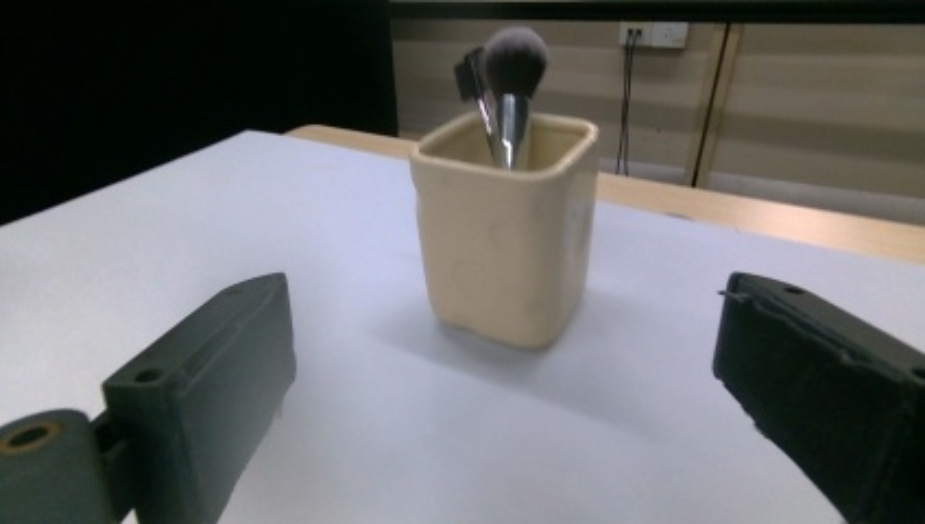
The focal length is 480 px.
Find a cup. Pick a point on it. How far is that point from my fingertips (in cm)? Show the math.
Where the fingertips would meet: pixel (499, 288), depth ~ 11.2 cm
Cup: pixel (505, 219), depth ~ 21.7 cm
Ahead = object depth - fingertip depth = 21.7 - 11.2 = 10.5 cm
Right of the fingertips ~ 1.1 cm
Down from the fingertips ~ -2.5 cm
Straight-line distance = sqrt(ahead**2 + right**2 + down**2) = sqrt(10.5**2 + 1.1**2 + (-2.5)**2) = 10.8 cm
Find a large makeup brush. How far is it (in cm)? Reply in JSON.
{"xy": [515, 49], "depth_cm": 24.8}
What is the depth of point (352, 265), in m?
0.35
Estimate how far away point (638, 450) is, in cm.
21.1
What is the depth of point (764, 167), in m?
1.31
